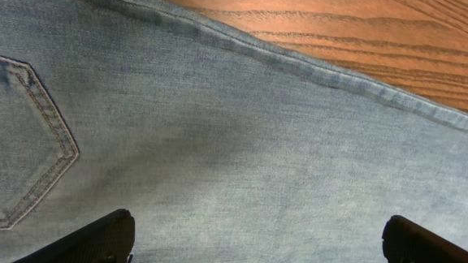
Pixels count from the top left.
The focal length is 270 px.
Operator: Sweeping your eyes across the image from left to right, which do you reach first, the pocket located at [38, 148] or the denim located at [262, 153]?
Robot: The pocket.
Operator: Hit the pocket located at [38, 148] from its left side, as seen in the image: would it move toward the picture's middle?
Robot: Yes.
